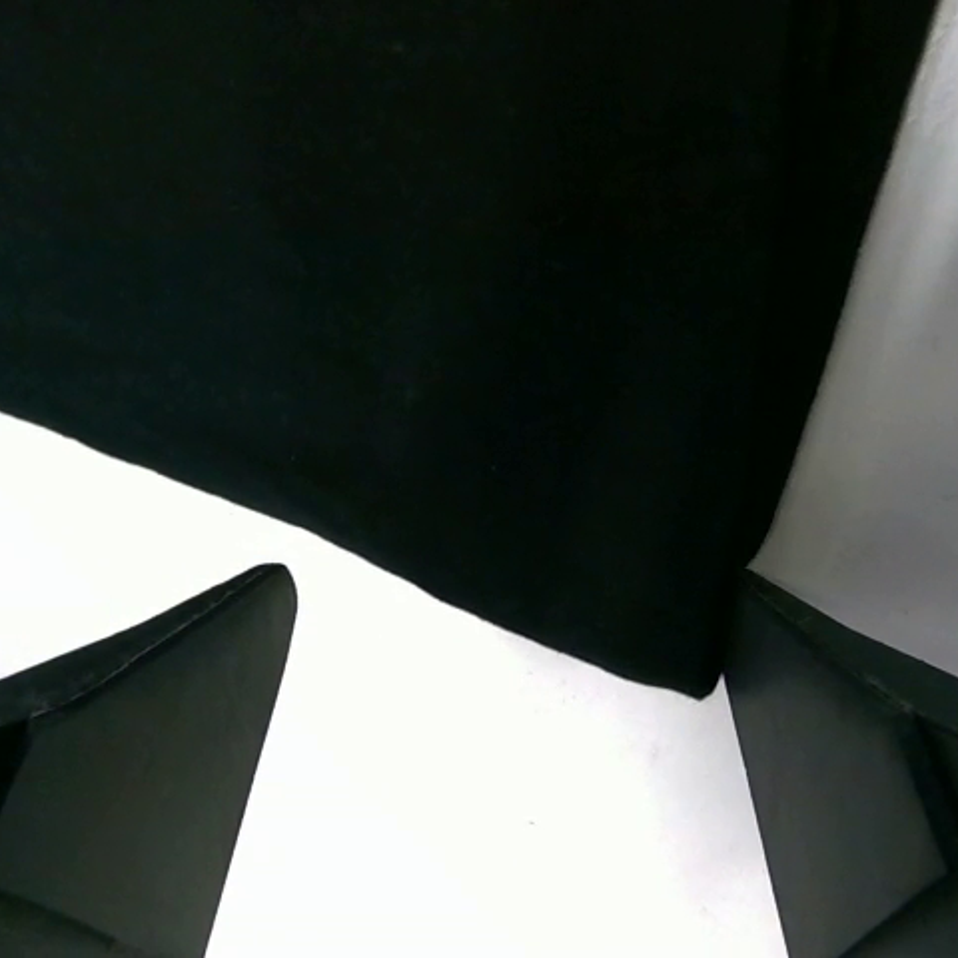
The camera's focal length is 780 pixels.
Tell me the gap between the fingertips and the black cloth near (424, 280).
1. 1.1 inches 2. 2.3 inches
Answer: 2.
